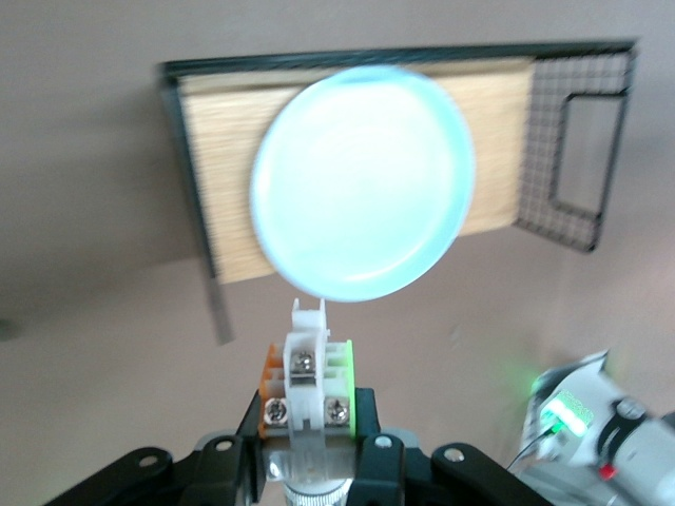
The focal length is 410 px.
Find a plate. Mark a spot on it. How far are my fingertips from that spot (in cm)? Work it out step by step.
Where the fingertips would meet: pixel (315, 412), depth ~ 16.4 cm
Plate: pixel (362, 178), depth ~ 33.8 cm
Forward = object depth - fingertip depth = 33.8 - 16.4 = 17.4 cm
Right of the fingertips ~ 2.8 cm
Down from the fingertips ~ -12.7 cm
Distance = sqrt(forward**2 + right**2 + down**2) = sqrt(17.4**2 + 2.8**2 + (-12.7)**2) = 21.7 cm
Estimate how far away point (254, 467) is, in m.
0.125
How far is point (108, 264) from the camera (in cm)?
44.2
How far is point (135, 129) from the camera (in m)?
0.402
